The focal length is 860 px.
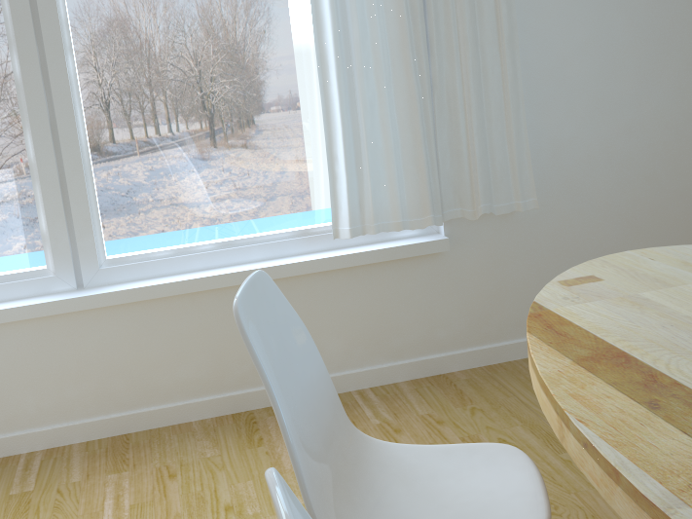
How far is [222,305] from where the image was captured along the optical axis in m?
3.15

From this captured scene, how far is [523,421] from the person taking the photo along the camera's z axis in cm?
294

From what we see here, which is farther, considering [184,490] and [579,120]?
[579,120]

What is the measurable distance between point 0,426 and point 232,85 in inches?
57.9

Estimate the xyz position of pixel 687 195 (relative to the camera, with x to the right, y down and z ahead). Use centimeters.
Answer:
(138, -26, 353)

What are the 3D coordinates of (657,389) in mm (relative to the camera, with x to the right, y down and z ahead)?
(468, 195, 1330)

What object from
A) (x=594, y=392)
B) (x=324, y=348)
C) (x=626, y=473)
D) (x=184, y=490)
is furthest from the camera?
(x=324, y=348)

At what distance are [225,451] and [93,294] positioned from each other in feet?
2.32

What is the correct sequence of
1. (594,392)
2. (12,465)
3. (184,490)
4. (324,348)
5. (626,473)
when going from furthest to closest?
(324,348) > (12,465) > (184,490) > (594,392) > (626,473)

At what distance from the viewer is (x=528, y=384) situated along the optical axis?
10.6 ft

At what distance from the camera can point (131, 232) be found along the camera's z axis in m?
3.11

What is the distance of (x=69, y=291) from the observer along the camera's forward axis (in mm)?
3063

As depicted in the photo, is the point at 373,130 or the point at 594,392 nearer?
the point at 594,392

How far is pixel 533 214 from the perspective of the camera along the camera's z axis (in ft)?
11.1

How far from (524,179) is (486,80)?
0.40 meters

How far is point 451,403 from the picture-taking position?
314 cm

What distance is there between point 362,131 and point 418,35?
0.39 meters

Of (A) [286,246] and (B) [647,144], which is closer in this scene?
(A) [286,246]

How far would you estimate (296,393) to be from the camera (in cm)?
162

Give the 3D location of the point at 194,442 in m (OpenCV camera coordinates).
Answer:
(-0.53, 0.64, 3.03)

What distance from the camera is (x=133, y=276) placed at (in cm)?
311

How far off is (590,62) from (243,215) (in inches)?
57.0

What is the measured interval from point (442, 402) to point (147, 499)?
109 cm
